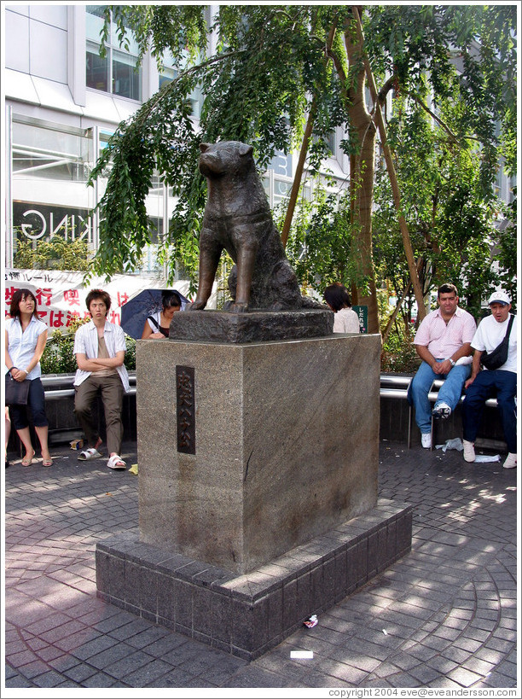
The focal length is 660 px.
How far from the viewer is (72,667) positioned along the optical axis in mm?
3059

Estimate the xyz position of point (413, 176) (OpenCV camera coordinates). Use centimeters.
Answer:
(179, -204, 777)

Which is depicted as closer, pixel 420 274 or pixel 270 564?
pixel 270 564

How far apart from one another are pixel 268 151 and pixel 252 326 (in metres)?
4.82

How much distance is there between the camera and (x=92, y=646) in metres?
3.26

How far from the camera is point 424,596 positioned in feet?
12.6

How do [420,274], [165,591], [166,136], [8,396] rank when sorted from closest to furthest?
[165,591] → [8,396] → [166,136] → [420,274]

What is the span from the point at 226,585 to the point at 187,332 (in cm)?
141

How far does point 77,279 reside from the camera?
475 inches

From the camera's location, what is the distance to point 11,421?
6.97 metres

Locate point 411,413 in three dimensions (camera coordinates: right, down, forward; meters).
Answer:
(1.80, 0.77, 7.91)

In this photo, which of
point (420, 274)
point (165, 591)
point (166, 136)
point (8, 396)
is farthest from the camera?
point (420, 274)

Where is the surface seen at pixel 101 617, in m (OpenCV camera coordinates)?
(-0.87, 1.45, 3.58)

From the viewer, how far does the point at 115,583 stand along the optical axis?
3.73 metres

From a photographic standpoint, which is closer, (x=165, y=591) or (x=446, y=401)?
(x=165, y=591)

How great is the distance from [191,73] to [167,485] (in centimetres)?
633

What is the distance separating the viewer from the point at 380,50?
6816 millimetres

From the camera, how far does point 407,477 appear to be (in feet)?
21.2

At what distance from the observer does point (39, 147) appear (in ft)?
61.9

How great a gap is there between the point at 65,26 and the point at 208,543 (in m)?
19.8

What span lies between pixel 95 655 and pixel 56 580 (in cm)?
99

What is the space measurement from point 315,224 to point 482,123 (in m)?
2.56

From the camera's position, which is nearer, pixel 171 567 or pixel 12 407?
pixel 171 567
